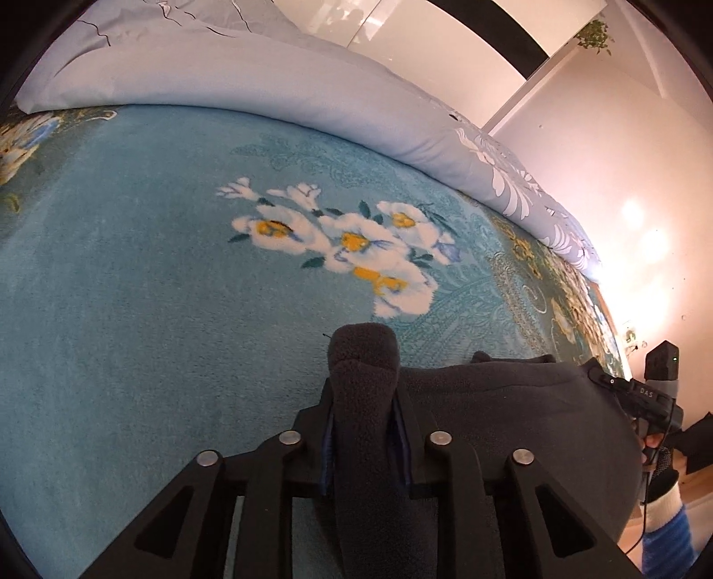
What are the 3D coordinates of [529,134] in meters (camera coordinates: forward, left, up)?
(2.142, -1.887, 2.004)

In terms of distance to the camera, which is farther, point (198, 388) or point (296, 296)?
point (296, 296)

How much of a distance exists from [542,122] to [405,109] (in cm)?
309.2

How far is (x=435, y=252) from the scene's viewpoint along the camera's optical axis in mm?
260

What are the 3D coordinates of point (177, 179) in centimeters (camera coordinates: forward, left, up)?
(15.5, 14.0, 10.2)

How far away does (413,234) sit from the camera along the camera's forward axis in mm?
257

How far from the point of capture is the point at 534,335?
0.288 metres

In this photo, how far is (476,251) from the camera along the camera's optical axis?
1.011ft

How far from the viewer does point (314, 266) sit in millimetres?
182

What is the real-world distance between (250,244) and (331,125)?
0.701 ft

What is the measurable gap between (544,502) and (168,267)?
195mm

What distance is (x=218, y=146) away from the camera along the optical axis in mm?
191

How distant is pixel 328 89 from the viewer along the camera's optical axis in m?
0.249

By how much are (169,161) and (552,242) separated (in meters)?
0.729

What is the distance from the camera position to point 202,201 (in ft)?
0.521

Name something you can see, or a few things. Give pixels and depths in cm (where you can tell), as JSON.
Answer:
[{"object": "blue-and-white striped sleeve", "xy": [669, 530]}, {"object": "blanket", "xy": [134, 267], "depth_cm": 11.4}, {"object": "fleece", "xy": [513, 401]}]

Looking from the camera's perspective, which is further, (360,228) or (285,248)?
(360,228)

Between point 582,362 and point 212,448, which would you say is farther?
point 582,362
